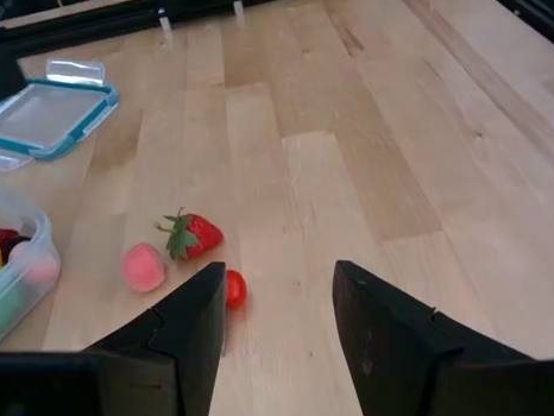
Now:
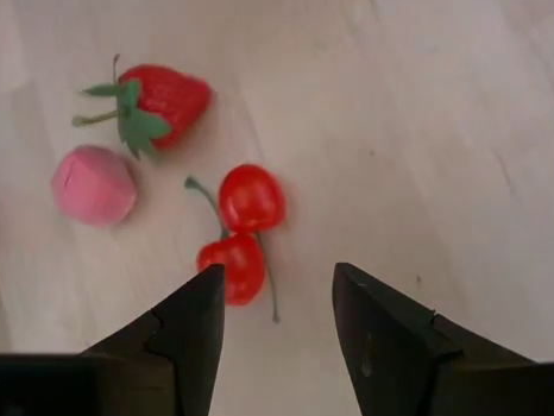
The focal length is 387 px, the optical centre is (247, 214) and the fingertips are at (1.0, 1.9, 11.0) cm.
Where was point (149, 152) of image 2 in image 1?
[180, 255]
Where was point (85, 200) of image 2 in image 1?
[139, 268]
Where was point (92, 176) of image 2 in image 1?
[148, 258]
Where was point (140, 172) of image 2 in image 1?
[169, 269]
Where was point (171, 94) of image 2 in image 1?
[204, 229]
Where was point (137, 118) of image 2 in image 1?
[183, 234]
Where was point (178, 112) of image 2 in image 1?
[204, 238]
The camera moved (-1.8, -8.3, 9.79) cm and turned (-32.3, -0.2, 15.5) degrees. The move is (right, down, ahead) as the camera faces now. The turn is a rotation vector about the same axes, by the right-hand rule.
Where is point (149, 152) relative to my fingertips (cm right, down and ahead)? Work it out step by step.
In image 1: (180, 255)
Lens distortion: small
With the camera's turn undone = (180, 255) rotated by (32.3, 0.2, -15.5) degrees = (158, 45)
Parallax in y = 45 − 152 = -107 px
Pixels from centre = 45 − 214 = -169 px
Depth = (focal length × move down − pixels from centre × move ahead) / parallax = (387 × (-8.3) − (-169) × 9.79) / (-107) = (-3212.1 − (-1654.51)) / (-107) = -1557.59 / (-107) = 14.6 cm
Right of the camera = (x − centre x) × depth / focal length = (149 − 247) × 14.6 / 387 = -3.7 cm
Down from the camera = (y − centre y) × depth / focal length = (152 − 214) × 14.6 / 387 = -2.3 cm
From the fingertips = (right, down, depth) − fingertips = (-3.7, -2.3, 14.6) − (1.0, 1.9, 11.0) = (-4.7, -4.2, 3.6) cm
Between the fingers? no
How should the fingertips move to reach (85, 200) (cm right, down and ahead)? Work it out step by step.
In image 1: (139, 268)
Lens distortion: small
With the camera's turn undone = (139, 268) rotated by (32.3, 0.2, -15.5) degrees = (122, 72)
Parallax in y = 72 − 200 = -128 px
Pixels from centre = 72 − 214 = -142 px
Depth = (focal length × move down − pixels from centre × move ahead) / parallax = (387 × (-8.3) − (-142) × 9.79) / (-128) = (-3212.1 − (-1390.18)) / (-128) = -1821.92 / (-128) = 14.2 cm
Right of the camera = (x − centre x) × depth / focal length = (85 − 247) × 14.2 / 387 = -5.9 cm
Down from the camera = (y − centre y) × depth / focal length = (200 − 214) × 14.2 / 387 = -0.5 cm
From the fingertips = (right, down, depth) − fingertips = (-5.9, -0.5, 14.2) − (1.0, 1.9, 11.0) = (-6.9, -2.4, 3.2) cm
Between the fingers? no
